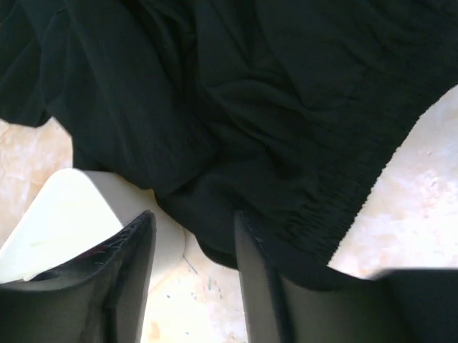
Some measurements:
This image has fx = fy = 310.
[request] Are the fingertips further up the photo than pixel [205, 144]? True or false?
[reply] False.
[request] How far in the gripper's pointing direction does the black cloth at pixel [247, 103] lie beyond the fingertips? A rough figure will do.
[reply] Along the tool axis, the black cloth at pixel [247, 103] sits beyond the tool tip by 9 centimeters.
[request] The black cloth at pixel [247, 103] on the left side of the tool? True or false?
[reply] false
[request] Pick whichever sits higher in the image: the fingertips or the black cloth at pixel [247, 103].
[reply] The black cloth at pixel [247, 103] is higher in the image.
